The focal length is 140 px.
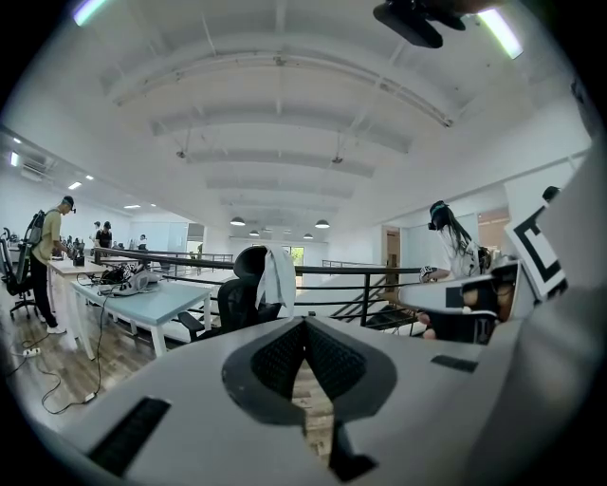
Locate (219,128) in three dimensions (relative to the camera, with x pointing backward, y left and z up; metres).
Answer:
(-2.579, 1.955, 2.751)

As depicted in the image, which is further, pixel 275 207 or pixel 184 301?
pixel 275 207

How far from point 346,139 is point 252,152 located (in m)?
2.614

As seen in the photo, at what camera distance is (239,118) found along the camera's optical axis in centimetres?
225.6

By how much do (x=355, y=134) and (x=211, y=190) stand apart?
18.363 feet

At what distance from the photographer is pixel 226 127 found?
8.477 ft

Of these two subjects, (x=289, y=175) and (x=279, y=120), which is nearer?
(x=279, y=120)

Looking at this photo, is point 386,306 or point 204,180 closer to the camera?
point 386,306

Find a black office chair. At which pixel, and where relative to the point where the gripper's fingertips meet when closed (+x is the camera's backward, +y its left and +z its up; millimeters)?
(235,302), offset (-533, 334, -235)

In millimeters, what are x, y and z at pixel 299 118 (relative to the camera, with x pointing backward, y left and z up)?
(-2384, 53, 2589)

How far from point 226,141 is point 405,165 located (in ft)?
15.138

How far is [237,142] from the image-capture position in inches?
124.72

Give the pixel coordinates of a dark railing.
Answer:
(379, 276)

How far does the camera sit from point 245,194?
5.530 metres

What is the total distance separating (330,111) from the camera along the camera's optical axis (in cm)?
219.9

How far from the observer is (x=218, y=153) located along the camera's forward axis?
3502 millimetres

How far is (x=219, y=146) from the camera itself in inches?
126.25

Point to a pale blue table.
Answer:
[156, 307]

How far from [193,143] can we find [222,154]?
0.913 m

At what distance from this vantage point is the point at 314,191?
210.33 inches

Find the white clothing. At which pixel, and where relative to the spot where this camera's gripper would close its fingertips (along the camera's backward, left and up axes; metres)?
[280, 276], offset (-0.556, 0.110, -0.102)
